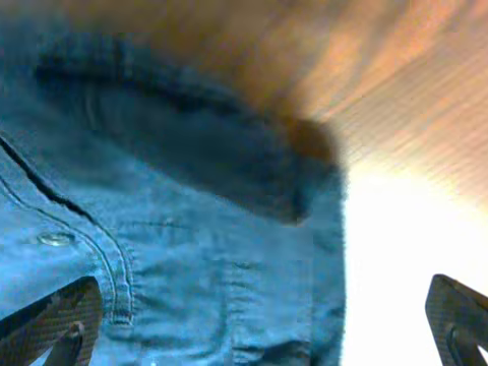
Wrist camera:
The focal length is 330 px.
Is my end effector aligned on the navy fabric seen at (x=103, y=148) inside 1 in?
No
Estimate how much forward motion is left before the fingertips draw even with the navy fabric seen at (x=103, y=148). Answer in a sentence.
The navy fabric seen at (x=103, y=148) lies ahead of the gripper tips, along the gripper axis, by 0.096 m.
